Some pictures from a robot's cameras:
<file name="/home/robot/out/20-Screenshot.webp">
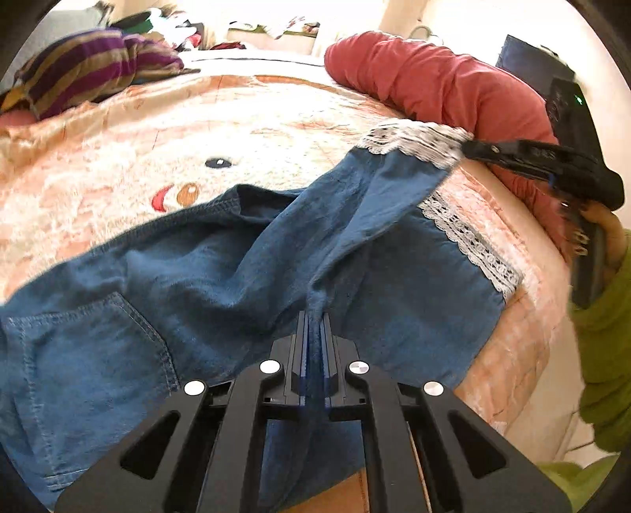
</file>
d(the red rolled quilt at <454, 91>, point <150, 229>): 687 mm
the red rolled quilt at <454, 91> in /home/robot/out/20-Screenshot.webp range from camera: 427 mm
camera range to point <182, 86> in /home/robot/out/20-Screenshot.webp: 349 mm
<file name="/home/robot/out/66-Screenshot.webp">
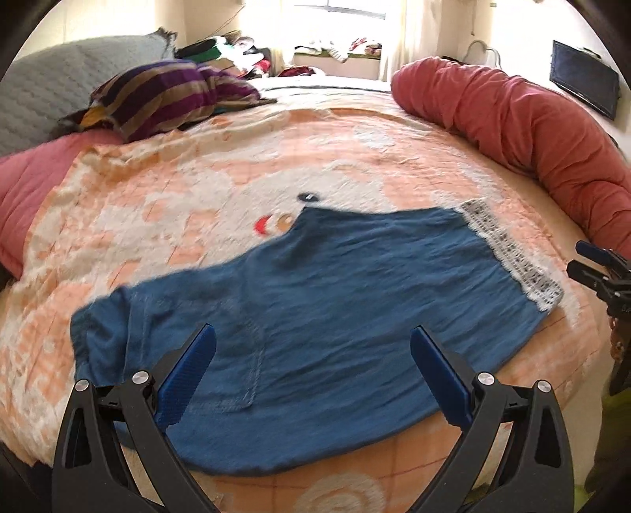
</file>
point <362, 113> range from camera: 624 mm
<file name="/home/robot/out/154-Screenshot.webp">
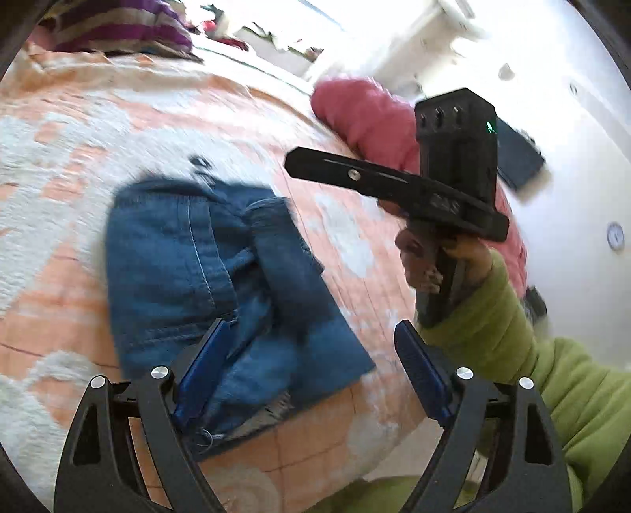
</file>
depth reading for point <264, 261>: 196 mm
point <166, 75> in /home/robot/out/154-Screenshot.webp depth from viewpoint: 301 mm
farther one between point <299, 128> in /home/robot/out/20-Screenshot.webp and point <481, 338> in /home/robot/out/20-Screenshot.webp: Point <299, 128> in /home/robot/out/20-Screenshot.webp
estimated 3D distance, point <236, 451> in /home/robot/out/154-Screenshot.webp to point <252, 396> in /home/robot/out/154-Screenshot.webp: 40 mm
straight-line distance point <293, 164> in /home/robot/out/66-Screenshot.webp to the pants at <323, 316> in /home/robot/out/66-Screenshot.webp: 302 mm
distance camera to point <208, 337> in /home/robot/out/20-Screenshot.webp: 111 mm
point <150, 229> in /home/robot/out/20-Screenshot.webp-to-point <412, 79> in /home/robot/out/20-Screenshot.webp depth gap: 337 mm
